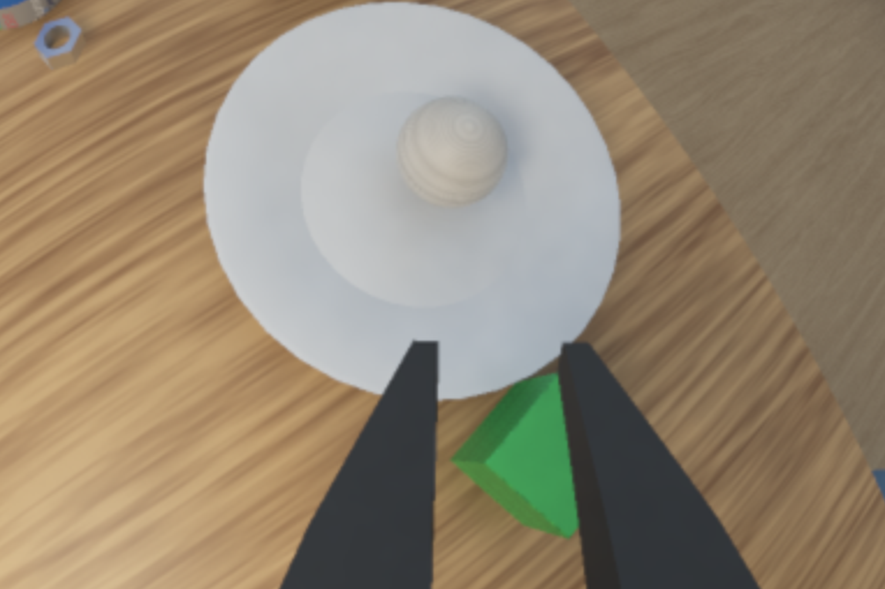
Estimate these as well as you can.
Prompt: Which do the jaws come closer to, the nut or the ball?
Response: ball

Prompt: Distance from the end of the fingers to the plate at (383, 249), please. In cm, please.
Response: 12.3

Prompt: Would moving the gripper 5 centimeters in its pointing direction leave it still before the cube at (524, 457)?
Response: No

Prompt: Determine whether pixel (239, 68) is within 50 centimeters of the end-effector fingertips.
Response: Yes

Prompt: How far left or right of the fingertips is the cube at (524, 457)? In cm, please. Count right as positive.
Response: +1.4

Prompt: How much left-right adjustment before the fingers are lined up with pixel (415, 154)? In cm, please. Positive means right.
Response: -2.3

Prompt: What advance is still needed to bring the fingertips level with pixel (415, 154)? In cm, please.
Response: 11.0

